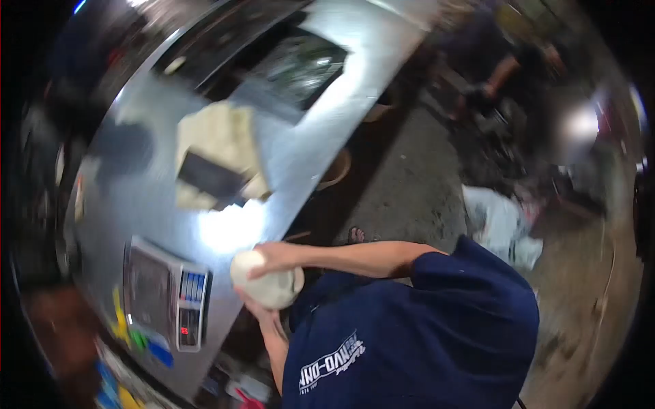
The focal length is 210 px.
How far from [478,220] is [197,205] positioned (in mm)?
1803

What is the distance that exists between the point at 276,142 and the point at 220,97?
0.934 feet

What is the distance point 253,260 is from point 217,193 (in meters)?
0.24

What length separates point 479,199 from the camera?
4.725ft

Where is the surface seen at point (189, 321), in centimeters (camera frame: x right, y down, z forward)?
(-45.7, 36.6, 49.3)

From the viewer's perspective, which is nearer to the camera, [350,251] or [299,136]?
[350,251]

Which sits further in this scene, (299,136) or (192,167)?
(299,136)

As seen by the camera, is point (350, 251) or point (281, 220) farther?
point (281, 220)

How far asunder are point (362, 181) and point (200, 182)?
1.26 meters

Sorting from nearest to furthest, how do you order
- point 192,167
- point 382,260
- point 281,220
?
point 382,260
point 192,167
point 281,220

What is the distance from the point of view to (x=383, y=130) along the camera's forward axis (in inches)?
63.30

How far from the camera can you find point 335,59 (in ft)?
2.35

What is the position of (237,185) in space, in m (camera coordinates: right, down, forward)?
(-0.268, -0.069, 0.559)

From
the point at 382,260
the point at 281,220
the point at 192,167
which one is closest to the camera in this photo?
the point at 382,260

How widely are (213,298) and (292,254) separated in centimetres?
39.8

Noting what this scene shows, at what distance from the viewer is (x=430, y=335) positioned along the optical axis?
0.16 m

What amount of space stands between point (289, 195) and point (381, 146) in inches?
47.21

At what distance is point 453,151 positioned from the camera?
5.395ft

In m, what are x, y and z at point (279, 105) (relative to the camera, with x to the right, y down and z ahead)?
(-0.180, -0.368, 0.663)

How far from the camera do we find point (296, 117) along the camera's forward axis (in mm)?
673

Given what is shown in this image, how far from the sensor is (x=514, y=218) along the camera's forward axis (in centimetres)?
133.8

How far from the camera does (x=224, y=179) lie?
1.760 ft

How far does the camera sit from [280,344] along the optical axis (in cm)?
43.6
